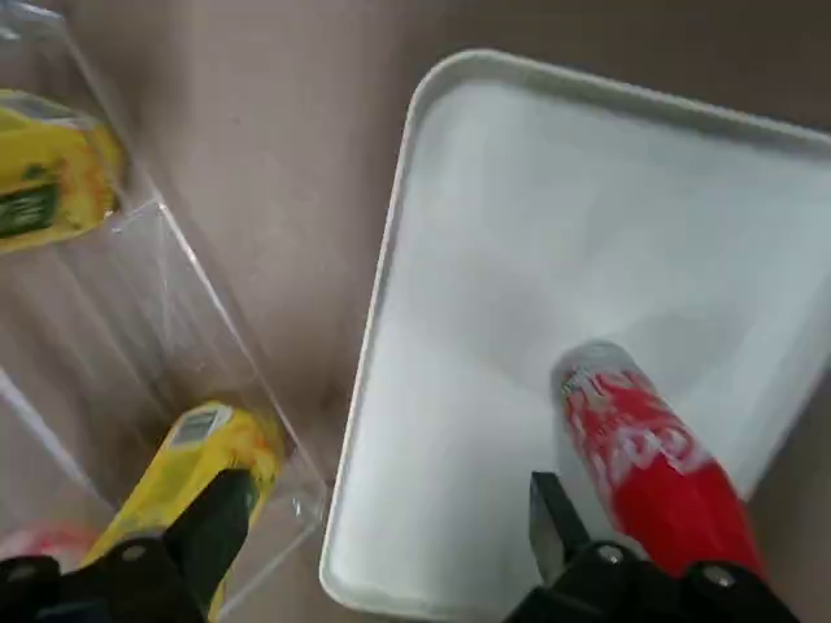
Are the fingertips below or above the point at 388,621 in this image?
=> Above
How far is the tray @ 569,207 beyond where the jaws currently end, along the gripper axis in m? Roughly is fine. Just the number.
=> 0.13
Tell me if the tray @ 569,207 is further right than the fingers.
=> Yes
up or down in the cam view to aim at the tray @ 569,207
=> up
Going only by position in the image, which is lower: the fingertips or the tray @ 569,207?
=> The fingertips
